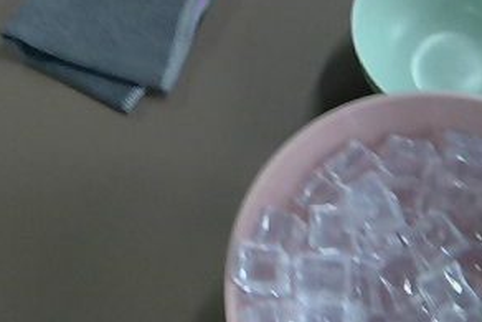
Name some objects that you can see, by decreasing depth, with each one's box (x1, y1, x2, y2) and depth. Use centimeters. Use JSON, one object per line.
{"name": "clear ice cube", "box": [376, 134, 441, 178], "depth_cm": 40.5}
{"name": "clear ice cube", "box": [322, 140, 383, 183], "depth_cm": 40.4}
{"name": "clear ice cube", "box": [309, 205, 358, 254], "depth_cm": 38.8}
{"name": "clear ice cube", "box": [251, 206, 307, 253], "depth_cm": 38.1}
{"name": "clear ice cube", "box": [294, 253, 353, 304], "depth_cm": 37.6}
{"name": "clear ice cube", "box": [233, 241, 291, 297], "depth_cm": 36.9}

